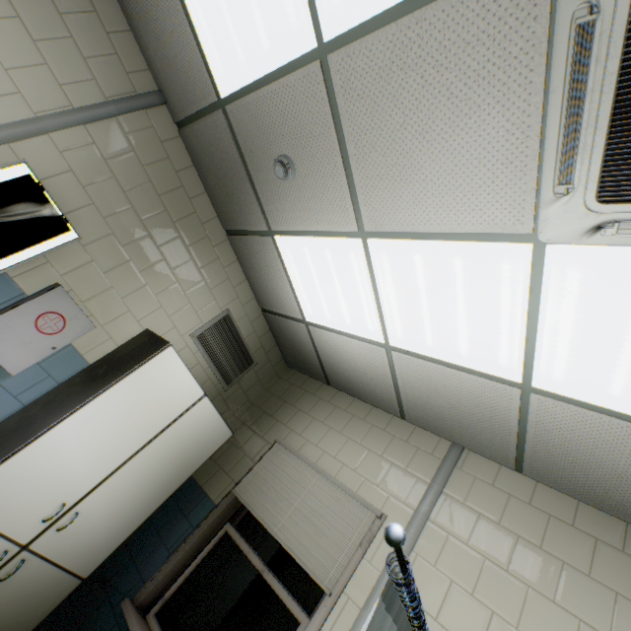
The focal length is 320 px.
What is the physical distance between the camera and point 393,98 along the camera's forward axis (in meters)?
1.51

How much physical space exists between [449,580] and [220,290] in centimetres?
311

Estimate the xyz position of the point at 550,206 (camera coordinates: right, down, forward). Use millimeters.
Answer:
(972, -450, 1304)

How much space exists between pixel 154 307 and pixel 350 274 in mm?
1893

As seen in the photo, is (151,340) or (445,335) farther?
(151,340)

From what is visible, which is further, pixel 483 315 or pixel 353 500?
pixel 353 500

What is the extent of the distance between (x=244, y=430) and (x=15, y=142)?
3194 millimetres

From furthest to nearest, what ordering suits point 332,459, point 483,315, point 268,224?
point 332,459 → point 268,224 → point 483,315

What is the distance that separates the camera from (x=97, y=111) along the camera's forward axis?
7.80ft

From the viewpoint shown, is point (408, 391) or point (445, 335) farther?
point (408, 391)

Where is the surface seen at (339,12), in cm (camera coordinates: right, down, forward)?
(11, -139, 145)

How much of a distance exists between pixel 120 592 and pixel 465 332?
3461 millimetres

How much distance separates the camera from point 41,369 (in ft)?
8.12

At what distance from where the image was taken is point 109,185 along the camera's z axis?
2562 millimetres

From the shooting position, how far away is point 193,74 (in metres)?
2.30

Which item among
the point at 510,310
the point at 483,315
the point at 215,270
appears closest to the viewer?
the point at 510,310

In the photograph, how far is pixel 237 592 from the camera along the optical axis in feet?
8.23

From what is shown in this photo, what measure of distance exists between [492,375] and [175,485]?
110 inches

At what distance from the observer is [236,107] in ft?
7.27

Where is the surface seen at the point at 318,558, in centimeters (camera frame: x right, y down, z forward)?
(3, 182, 237)

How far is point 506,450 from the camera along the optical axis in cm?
242

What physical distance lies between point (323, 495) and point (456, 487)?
110 cm

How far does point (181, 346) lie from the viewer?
325 cm
